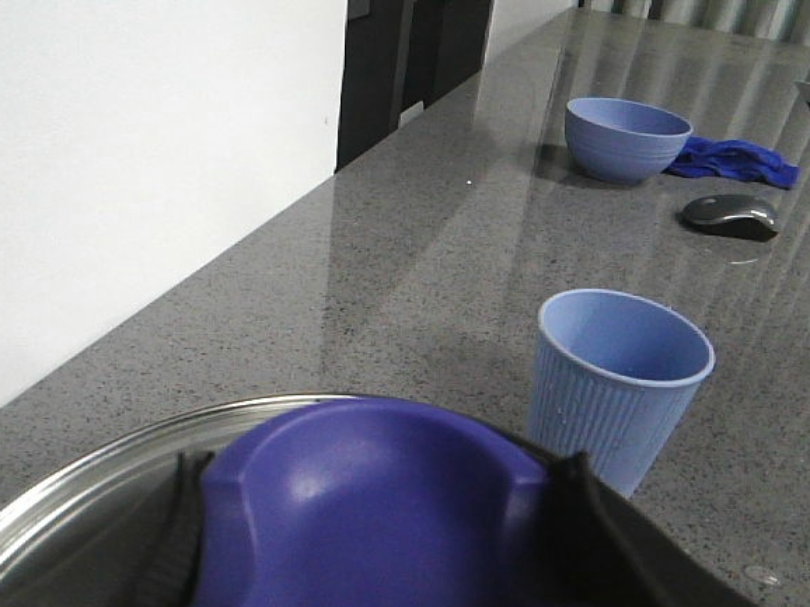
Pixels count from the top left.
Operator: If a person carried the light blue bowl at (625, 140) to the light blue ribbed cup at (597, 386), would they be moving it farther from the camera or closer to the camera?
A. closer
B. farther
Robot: A. closer
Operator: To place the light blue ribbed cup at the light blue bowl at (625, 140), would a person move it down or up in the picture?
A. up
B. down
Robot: A. up
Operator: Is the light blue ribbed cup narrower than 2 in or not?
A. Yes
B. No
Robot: B. No
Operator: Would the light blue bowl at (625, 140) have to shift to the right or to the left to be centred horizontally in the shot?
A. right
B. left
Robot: B. left
